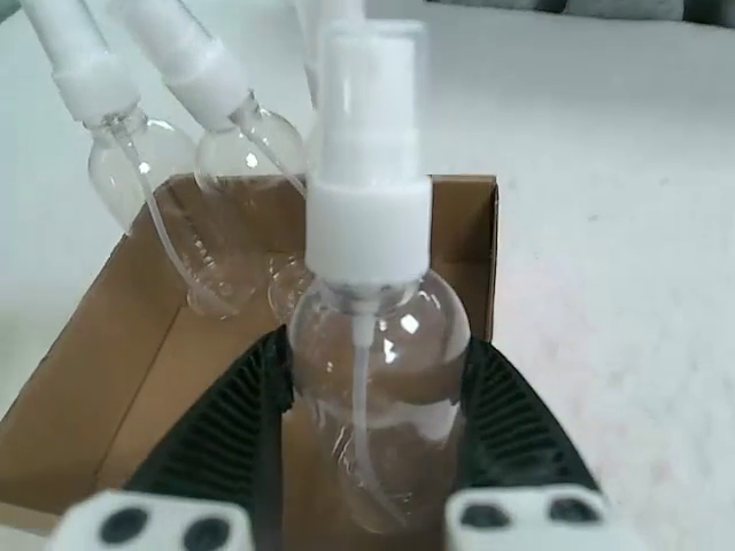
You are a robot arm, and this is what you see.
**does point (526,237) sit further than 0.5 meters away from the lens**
no

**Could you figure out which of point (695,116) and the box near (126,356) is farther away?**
point (695,116)

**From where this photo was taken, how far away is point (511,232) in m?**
~0.262 meters

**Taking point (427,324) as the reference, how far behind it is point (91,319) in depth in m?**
~0.091 meters

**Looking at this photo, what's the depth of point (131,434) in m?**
~0.227 meters

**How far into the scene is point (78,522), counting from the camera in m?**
~0.072 meters

